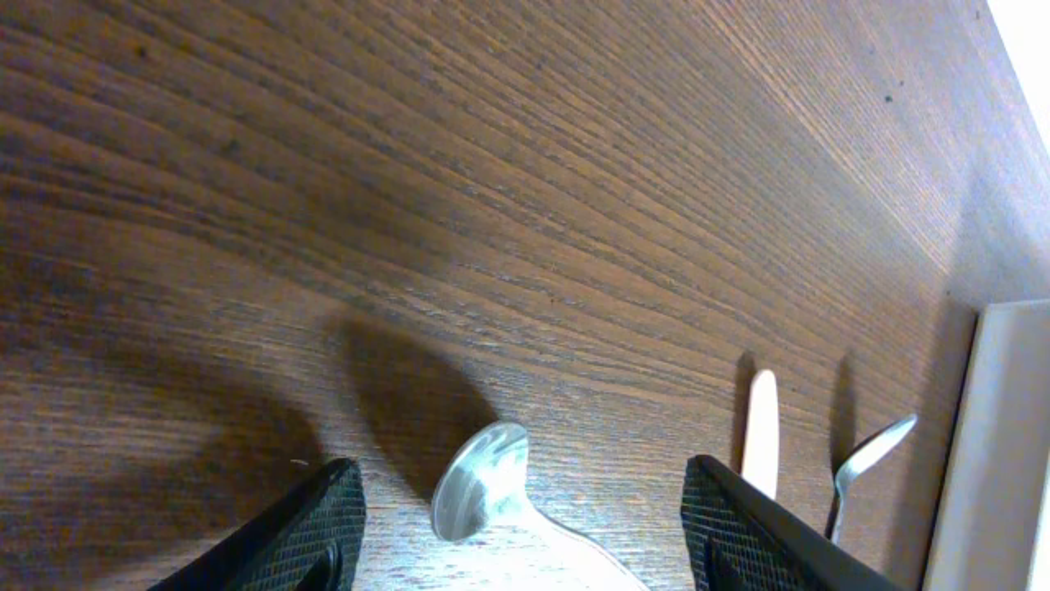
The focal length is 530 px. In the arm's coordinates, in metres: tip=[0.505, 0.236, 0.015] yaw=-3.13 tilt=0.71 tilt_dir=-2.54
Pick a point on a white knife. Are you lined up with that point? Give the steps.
White knife: pixel (760, 430)
Where the gripper would land, going straight down: (475, 456)
Error right in the picture ≈ 0.117 m
Error up in the picture ≈ -0.019 m (as if seen from straight overhead; perspective puts the point's pixel above the landing spot)
Picture right, in the arm's axes = (cos(yaw), sin(yaw)) = (cos(-3.13), sin(-3.13)) = (-1.000, -0.012)
Picture up, in the arm's axes = (-sin(yaw), cos(yaw)) = (0.012, -1.000)
Move = error right · picture right + error up · picture up = 0.117 · (-1.000, -0.012) + (-0.019) · (0.012, -1.000) = (-0.117, 0.018) m
Goal = tip + move = (0.505, 0.236) + (-0.117, 0.018) = (0.388, 0.254) m
Distance to move = √((-0.117)² + 0.018²) = 0.118 m
Lined up (within 0.02 m)? 0.118 ≥ 0.02, so no
